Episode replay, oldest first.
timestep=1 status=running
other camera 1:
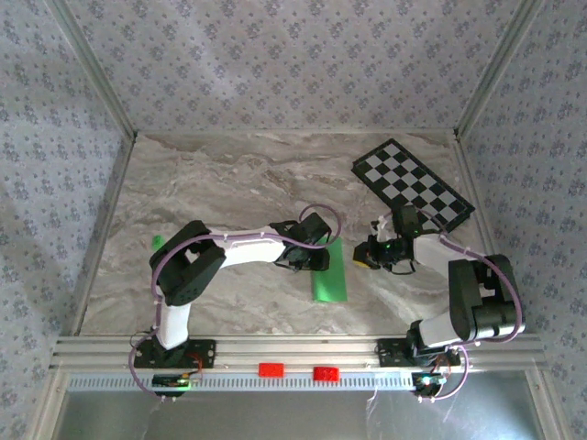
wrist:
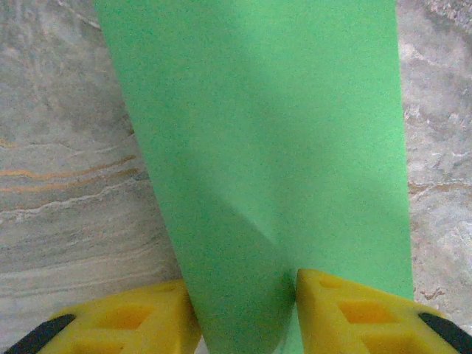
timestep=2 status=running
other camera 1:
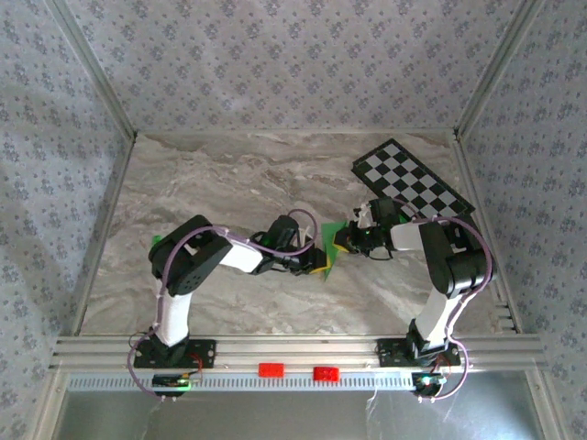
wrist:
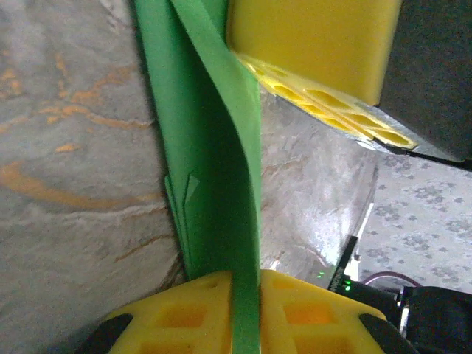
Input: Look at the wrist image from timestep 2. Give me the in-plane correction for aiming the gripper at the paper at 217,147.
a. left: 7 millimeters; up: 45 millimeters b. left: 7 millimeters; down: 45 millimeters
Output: a. left: 7 millimeters; up: 45 millimeters
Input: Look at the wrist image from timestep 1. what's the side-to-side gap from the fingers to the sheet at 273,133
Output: right: 8 millimeters
